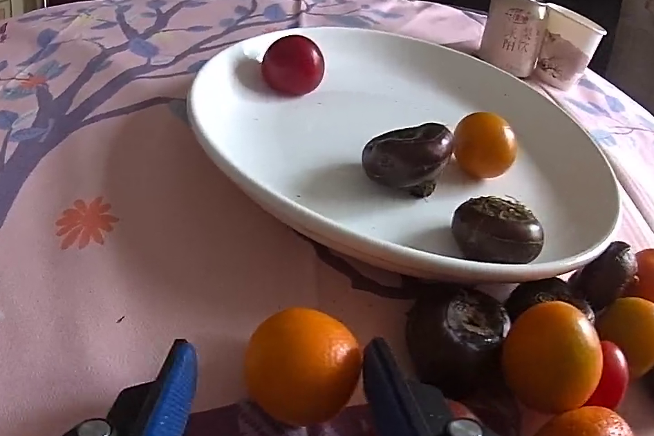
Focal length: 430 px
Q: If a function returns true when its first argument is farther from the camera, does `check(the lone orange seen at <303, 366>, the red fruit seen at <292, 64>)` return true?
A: no
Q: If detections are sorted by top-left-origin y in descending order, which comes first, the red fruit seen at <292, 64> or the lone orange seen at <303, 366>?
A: the lone orange
